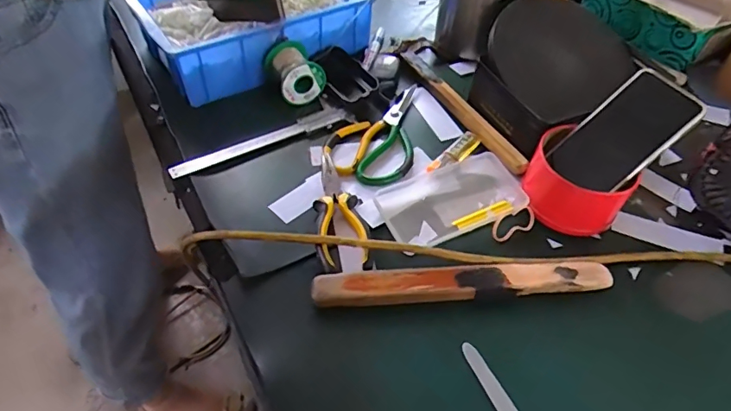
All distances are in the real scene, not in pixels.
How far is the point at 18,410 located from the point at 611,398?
119.6 cm

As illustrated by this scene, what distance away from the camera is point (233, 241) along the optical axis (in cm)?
47.3

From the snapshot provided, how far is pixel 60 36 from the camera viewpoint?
20.69 inches

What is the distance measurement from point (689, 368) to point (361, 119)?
0.42 metres

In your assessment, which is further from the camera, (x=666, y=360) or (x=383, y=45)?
(x=383, y=45)

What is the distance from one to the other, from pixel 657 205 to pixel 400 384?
367mm

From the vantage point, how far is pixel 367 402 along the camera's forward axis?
0.39 meters

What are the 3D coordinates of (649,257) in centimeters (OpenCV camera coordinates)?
(28.7, 5.3, 49.0)

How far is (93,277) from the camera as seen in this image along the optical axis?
2.247 feet

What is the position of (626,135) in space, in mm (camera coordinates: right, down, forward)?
(265, -71, 491)

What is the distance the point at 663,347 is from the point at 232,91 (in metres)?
0.55

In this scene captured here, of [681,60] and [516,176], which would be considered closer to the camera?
[516,176]

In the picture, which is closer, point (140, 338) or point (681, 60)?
point (681, 60)

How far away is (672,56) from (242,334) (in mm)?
709

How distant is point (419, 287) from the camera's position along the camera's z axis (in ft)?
1.42

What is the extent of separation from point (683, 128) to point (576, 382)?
0.884 feet

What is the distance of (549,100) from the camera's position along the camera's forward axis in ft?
1.91

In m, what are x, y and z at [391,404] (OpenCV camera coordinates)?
(0.021, 0.161, 0.392)

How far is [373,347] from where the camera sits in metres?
0.42

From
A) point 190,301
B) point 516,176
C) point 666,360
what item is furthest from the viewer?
point 190,301

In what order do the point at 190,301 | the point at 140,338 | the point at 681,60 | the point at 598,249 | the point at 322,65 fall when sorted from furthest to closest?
the point at 190,301
the point at 140,338
the point at 681,60
the point at 322,65
the point at 598,249

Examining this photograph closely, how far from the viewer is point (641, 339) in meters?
0.44

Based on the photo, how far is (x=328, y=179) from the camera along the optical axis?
1.715 feet
